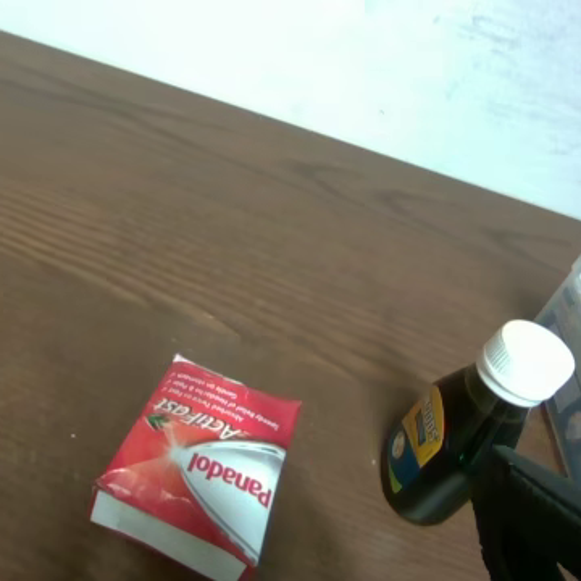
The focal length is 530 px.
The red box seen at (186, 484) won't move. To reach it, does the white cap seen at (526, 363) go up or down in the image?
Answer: Down.
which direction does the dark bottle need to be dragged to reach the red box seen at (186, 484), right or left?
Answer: Left.
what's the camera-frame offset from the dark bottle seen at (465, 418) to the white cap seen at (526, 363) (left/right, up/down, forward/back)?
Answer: 1.4 cm to the right; 2.6 cm up; 2.1 cm back.
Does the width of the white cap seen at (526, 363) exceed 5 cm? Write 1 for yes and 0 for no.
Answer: 0
